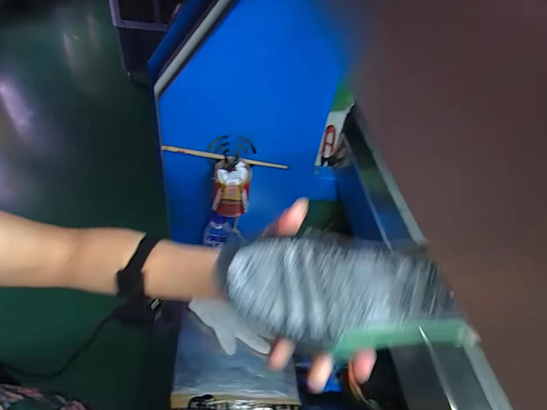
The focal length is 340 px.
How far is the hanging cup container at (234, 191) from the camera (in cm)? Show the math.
Edges: (233, 156), (230, 218)
True size ≈ 11.1 cm
Apparent size = √((233 - 230)² + (218 - 156)²) = 62 px
Distance = focal length × true size / apparent size = 340 × 11.1 / 62 = 60.9 cm
